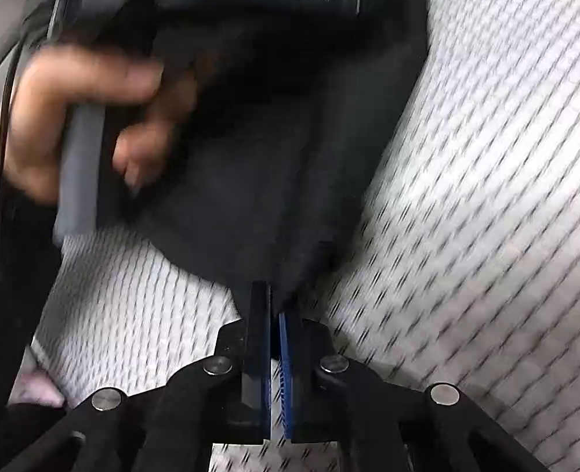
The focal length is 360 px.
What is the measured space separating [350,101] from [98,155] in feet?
0.413

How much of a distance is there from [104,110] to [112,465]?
0.151 m

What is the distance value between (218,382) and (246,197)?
0.108 m

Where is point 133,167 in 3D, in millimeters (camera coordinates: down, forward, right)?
(-34, 165, -78)

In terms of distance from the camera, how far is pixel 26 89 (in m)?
0.121

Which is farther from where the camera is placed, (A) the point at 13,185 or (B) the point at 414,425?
(A) the point at 13,185

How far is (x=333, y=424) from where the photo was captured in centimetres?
6.9

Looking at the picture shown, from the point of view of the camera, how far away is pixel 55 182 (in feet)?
0.535

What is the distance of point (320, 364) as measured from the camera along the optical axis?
0.277 feet

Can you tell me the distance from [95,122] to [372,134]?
132 millimetres

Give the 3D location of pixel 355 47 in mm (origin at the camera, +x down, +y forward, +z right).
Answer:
(-98, 169, 36)

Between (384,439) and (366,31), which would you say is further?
(366,31)

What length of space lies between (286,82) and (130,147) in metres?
0.090

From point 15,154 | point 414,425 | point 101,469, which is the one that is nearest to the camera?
point 101,469

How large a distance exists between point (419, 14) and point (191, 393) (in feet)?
0.697

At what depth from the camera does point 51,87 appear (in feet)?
0.404

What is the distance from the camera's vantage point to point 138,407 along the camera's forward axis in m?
0.069

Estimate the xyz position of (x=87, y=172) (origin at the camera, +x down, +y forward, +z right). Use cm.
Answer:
(-2.9, 15.2, -9.8)

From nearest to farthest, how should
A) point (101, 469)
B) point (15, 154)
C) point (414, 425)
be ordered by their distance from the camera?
point (101, 469), point (414, 425), point (15, 154)

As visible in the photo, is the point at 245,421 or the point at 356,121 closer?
the point at 245,421

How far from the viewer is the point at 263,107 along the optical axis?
0.184m

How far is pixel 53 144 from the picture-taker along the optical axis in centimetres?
14.7

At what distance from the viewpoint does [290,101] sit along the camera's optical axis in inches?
7.00
